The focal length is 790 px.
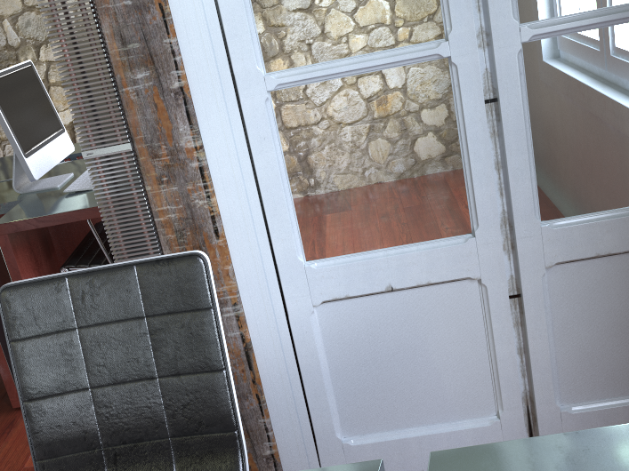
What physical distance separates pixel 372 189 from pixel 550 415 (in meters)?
0.74

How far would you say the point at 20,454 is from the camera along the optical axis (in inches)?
106

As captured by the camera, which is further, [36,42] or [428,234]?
[36,42]

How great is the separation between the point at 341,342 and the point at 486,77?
715mm

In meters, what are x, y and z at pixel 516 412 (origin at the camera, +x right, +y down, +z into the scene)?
(0.50, 0.44, 1.97)

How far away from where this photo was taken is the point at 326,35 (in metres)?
1.68

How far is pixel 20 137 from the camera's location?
2941 millimetres

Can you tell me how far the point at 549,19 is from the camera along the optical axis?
166 centimetres

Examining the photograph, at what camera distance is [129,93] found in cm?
171

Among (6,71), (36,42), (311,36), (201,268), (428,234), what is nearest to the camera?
(201,268)

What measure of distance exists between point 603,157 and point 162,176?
0.99 meters

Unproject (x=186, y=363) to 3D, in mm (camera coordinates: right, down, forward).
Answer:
(-250, 248, 1536)

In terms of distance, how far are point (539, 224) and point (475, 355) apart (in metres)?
0.37

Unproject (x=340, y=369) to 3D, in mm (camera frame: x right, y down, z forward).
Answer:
(64, 331, 1960)

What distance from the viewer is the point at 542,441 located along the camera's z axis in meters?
1.20

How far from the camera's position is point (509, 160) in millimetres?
1749

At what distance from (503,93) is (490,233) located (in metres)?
0.32

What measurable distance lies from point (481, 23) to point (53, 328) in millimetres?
1083

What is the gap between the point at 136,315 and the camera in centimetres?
154

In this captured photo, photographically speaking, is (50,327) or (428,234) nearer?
(50,327)

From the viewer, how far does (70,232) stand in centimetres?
364

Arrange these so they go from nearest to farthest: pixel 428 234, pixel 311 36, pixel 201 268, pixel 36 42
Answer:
1. pixel 201 268
2. pixel 311 36
3. pixel 428 234
4. pixel 36 42
